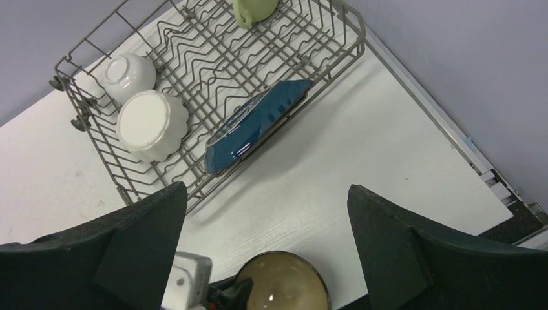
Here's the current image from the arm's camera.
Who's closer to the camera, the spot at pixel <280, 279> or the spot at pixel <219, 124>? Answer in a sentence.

Checking the spot at pixel <280, 279> against the spot at pixel <219, 124>, the one with less depth is the spot at pixel <280, 279>.

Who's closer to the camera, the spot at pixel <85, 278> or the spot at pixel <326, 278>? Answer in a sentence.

Checking the spot at pixel <85, 278> against the spot at pixel <326, 278>, the one with less depth is the spot at pixel <85, 278>.

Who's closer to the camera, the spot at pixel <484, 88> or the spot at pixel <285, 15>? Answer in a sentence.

Checking the spot at pixel <484, 88> against the spot at pixel <285, 15>, the one with less depth is the spot at pixel <484, 88>.

